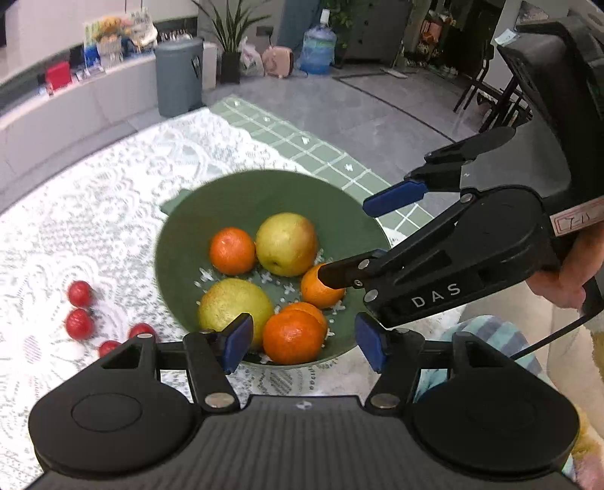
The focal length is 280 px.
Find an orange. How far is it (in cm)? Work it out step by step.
Position in the image: (231, 245)
Opposite edges: (209, 251), (255, 251)
Size in the image = 255 - 209 = 46 px
Real size ≈ 4.5 cm
Depth = focal length · real size / size in the image = 280 · 4.5 / 46 = 27.4 cm
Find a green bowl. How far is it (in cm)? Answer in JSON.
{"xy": [242, 199], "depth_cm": 28.1}
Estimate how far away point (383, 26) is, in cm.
212.8
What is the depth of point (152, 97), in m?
1.224
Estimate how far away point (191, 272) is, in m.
0.256
